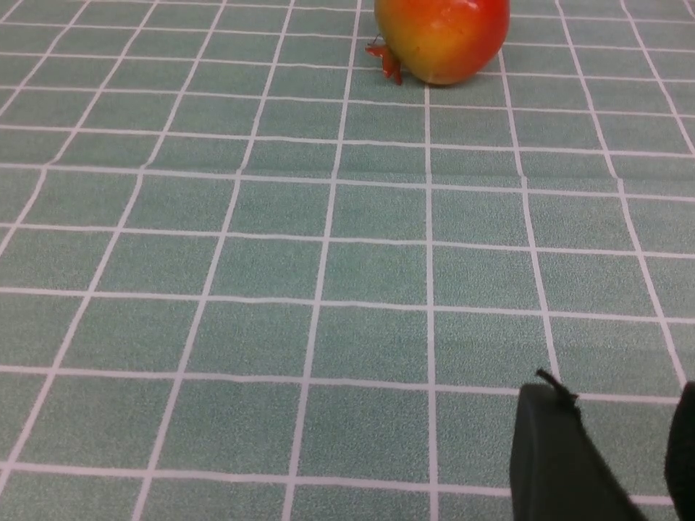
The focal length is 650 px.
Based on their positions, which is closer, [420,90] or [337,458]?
[337,458]

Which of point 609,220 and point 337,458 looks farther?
point 609,220

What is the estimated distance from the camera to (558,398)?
10.8 centimetres

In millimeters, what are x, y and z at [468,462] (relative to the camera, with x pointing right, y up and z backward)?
(43, -72, -232)

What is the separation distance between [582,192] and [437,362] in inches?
5.44

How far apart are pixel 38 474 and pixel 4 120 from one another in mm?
233

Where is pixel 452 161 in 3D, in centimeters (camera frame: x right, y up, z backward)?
(5.8, 5.4, -35.7)

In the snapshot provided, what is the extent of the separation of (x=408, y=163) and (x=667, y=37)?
0.799 ft

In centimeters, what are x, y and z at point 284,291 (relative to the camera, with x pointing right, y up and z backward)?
(-2.8, -1.4, -28.8)

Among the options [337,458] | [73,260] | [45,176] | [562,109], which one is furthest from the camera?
[562,109]

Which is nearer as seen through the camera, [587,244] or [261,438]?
[261,438]

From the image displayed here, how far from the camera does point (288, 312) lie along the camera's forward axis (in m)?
0.28

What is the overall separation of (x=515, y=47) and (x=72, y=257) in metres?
0.32

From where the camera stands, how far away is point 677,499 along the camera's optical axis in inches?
4.27

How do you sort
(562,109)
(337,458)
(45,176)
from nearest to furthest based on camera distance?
(337,458), (45,176), (562,109)

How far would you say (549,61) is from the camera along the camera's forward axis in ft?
1.42

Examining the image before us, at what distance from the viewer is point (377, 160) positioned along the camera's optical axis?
356 millimetres

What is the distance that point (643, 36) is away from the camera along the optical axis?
461mm

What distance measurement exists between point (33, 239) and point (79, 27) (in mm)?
215

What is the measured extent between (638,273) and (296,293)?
0.514 ft

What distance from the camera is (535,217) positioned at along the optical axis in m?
0.33

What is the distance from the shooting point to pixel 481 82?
1.360 ft

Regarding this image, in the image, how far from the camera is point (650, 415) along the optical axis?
0.24 m
